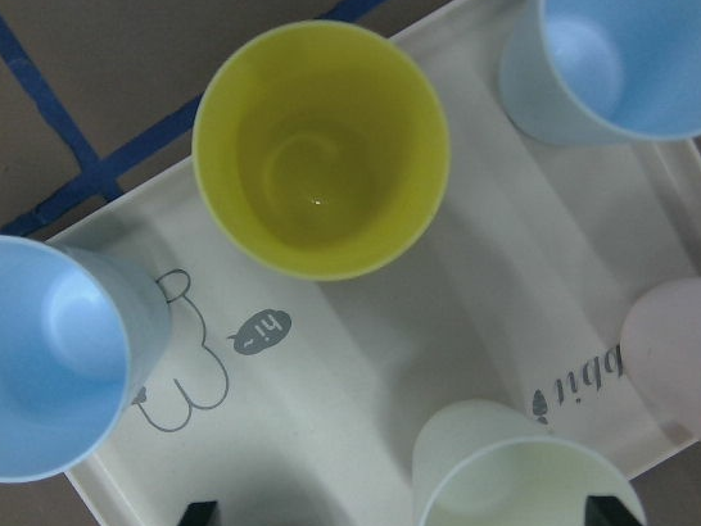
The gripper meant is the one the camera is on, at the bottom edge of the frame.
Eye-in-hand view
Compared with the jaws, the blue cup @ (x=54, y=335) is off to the left.
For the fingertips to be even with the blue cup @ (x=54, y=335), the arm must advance 4 inches.
